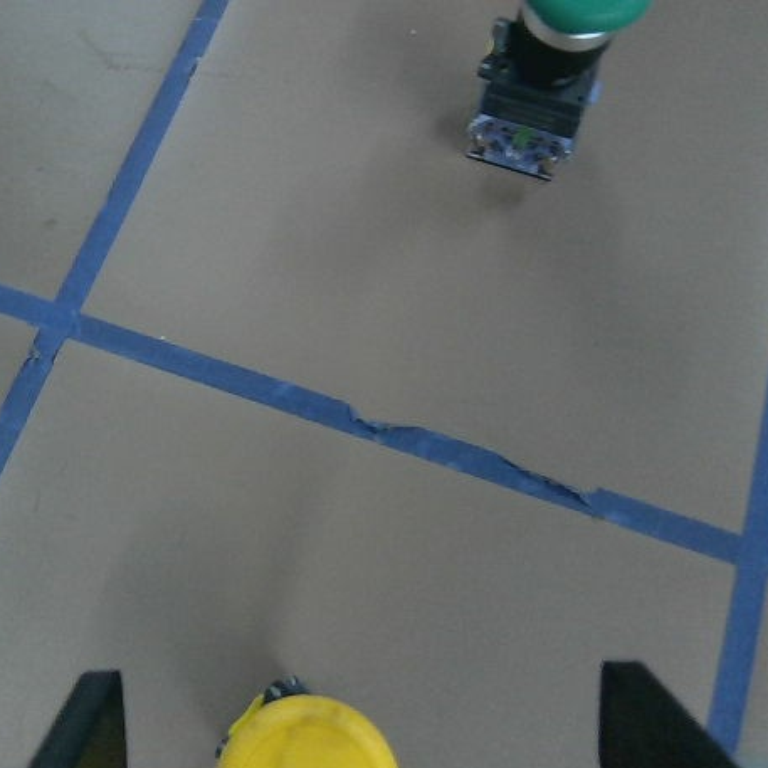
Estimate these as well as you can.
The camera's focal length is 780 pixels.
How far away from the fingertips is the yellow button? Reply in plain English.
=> roughly 1.7 cm
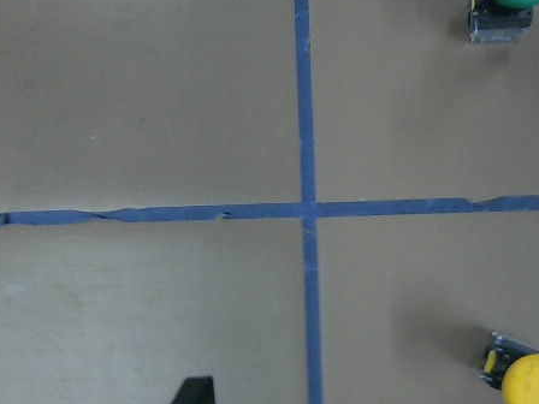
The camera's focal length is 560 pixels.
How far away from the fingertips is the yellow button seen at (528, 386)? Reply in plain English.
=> roughly 15.2 cm
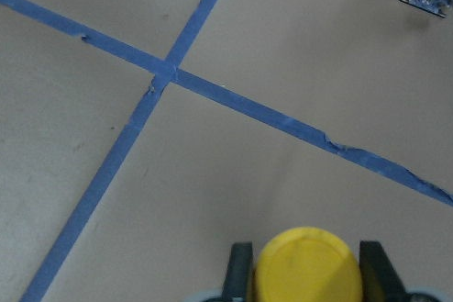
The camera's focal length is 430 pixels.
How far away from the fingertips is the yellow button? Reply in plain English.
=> roughly 1.3 cm
